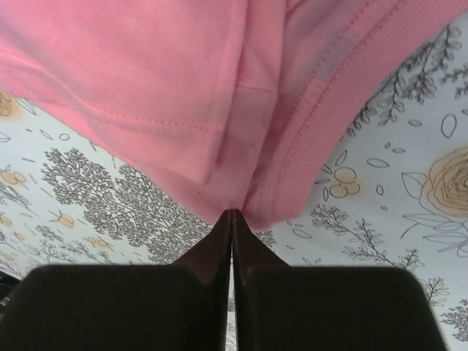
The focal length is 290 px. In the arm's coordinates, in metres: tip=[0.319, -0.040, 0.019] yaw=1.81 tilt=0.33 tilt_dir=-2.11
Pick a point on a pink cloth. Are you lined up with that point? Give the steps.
Pink cloth: at (227, 98)
Spot straight below the gripper: (236, 203)
Offset right in the image ≈ -0.001 m
Offset up in the image ≈ 0.065 m
Image right, in the arm's axes = (cos(yaw), sin(yaw)) = (cos(1.81), sin(1.81)) = (-0.237, 0.972)
Image up, in the arm's axes = (-sin(yaw), cos(yaw)) = (-0.972, -0.237)
Move = offset right × image right + offset up × image up = -0.001 × (-0.237, 0.972) + 0.065 × (-0.972, -0.237) = (-0.063, -0.016) m
Goal = tip + move = (0.319, -0.040) + (-0.063, -0.016) = (0.256, -0.056) m
Distance to move = √((-0.063)² + (-0.016)²) = 0.065 m
Lined up (within 0.02 m)? 0.065 ≥ 0.02, so no
